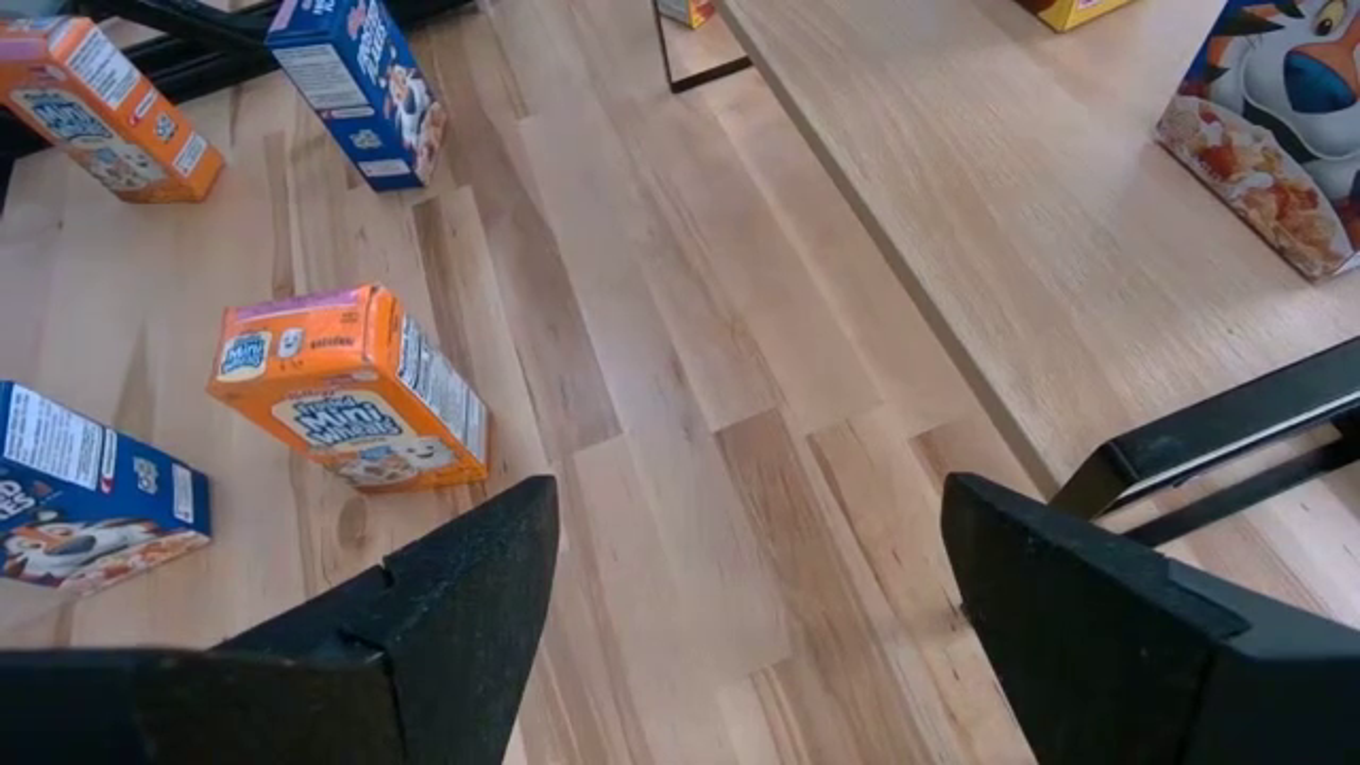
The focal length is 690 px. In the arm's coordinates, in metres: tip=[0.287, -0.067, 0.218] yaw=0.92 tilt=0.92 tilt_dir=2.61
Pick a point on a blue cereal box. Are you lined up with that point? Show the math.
Blue cereal box: pixel (100, 498)
Going straight down, the gripper lands at: (795, 695)
Error right in the image ≈ -0.311 m
Error up in the image ≈ 0.078 m
Image right, in the arm's axes = (cos(yaw), sin(yaw)) = (cos(0.92), sin(0.92)) = (0.606, 0.796)
Image up, in the arm's axes = (-sin(yaw), cos(yaw)) = (-0.796, 0.606)
Move = error right × image right + error up × image up = -0.311 × (0.606, 0.796) + 0.078 × (-0.796, 0.606) = (-0.251, -0.200) m
New position = tip + move = (0.287, -0.067) + (-0.251, -0.200) = (0.036, -0.267) m
Length of the move = √((-0.251)² + (-0.200)²) = 0.321 m
Lined up (within 0.02 m)? 0.321 ≥ 0.02, so no
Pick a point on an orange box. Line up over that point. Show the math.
Orange box: pixel (332, 372)
Going straight down, the gripper lands at: (795, 695)
Error right in the image ≈ -0.172 m
Error up in the image ≈ 0.105 m
Image right, in the arm's axes = (cos(yaw), sin(yaw)) = (cos(0.92), sin(0.92)) = (0.606, 0.796)
Image up, in the arm's axes = (-sin(yaw), cos(yaw)) = (-0.796, 0.606)
Move = error right × image right + error up × image up = -0.172 × (0.606, 0.796) + 0.105 × (-0.796, 0.606) = (-0.188, -0.073) m
New position = tip + move = (0.287, -0.067) + (-0.188, -0.073) = (0.099, -0.140) m
Length of the move = √((-0.188)² + (-0.073)²) = 0.202 m
Lined up to begin with (within 0.02 m)? 0.202 ≥ 0.02, so no
